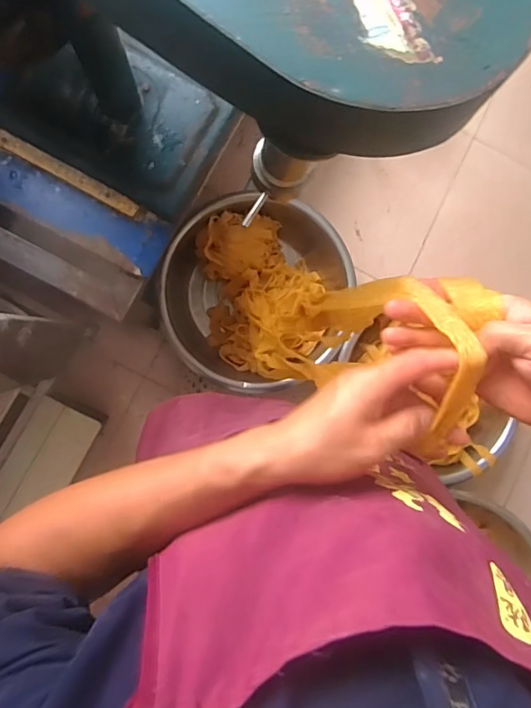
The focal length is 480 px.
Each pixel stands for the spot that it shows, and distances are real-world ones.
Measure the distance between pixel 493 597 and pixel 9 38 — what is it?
0.740 metres

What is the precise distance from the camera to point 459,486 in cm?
142.6

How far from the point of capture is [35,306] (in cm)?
127.1

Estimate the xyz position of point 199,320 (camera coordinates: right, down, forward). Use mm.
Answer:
(-195, -106, 1432)

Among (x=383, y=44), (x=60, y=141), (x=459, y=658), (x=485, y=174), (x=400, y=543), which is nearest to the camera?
(x=459, y=658)

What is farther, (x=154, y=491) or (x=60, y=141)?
(x=60, y=141)

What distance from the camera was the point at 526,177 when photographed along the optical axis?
1.574m

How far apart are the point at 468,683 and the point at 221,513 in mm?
181

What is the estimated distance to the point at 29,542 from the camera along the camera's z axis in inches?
13.75

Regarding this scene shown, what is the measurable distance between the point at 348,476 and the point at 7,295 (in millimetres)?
1146

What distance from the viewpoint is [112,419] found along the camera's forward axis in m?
1.446

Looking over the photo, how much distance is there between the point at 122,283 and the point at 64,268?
113 mm

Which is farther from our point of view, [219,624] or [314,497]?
[314,497]

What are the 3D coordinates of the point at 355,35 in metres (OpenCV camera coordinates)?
(0.061, -0.217, 0.303)

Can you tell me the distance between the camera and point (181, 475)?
357 millimetres

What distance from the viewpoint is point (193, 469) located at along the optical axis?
0.356m

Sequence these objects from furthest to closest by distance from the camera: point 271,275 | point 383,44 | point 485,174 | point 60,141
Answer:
point 485,174, point 271,275, point 60,141, point 383,44

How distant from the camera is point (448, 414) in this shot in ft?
1.183

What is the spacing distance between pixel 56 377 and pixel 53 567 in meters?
1.084

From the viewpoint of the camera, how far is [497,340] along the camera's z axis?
1.155 ft

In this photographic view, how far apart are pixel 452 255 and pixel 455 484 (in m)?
0.727

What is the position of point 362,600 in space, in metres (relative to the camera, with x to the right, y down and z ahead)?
(0.046, 0.114, 0.246)

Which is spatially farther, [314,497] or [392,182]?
[392,182]
